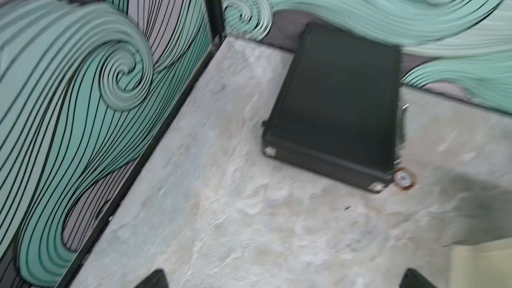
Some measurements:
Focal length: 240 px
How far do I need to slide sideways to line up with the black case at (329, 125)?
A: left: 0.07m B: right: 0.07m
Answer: B
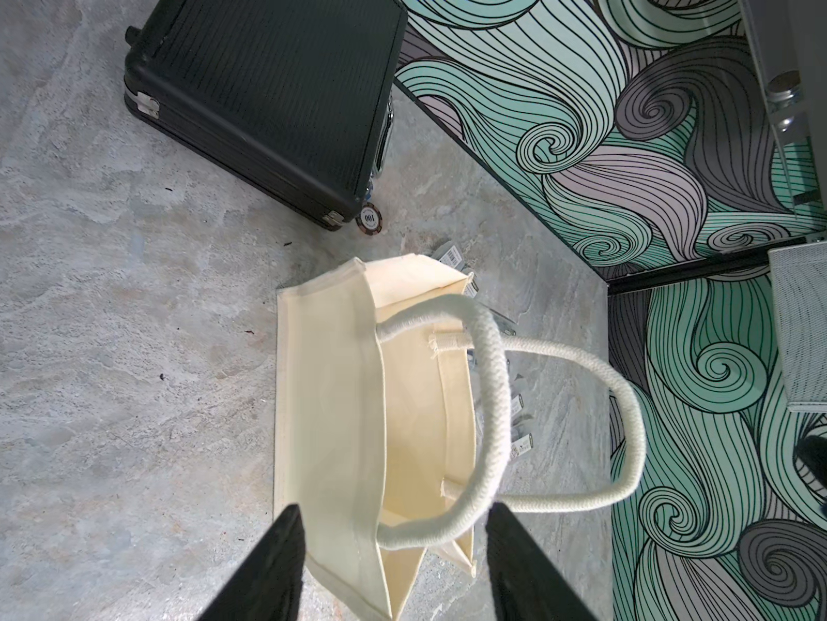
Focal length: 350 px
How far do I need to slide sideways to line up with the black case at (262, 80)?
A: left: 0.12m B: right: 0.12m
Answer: A
